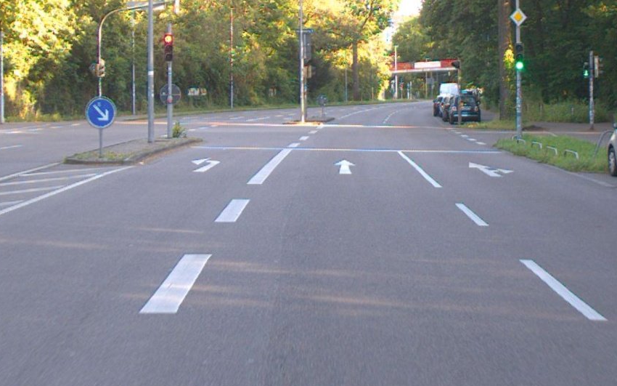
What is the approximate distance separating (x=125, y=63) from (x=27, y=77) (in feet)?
49.5

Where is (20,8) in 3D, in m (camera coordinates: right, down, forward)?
(-13.33, -8.13, 54.11)

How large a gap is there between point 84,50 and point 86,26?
188 centimetres

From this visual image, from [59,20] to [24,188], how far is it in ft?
122

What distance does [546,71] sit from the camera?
6839 centimetres

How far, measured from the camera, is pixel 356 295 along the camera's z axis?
922cm

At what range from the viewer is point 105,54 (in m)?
66.8

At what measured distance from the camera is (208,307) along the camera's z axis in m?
8.71

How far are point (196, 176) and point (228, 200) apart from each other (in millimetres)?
4727

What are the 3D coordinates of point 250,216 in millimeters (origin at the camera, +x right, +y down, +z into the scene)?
(-743, 288, 14984)

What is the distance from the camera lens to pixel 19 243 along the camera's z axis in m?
12.3

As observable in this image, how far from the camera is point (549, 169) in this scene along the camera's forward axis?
25.1 m

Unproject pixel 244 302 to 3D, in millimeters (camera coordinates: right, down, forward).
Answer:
(-481, 774, 8895)

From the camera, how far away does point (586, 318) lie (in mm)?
8367

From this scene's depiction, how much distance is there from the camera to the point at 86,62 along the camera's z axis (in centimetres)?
6908

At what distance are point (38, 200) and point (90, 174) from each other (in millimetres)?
5349

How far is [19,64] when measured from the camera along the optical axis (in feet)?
182
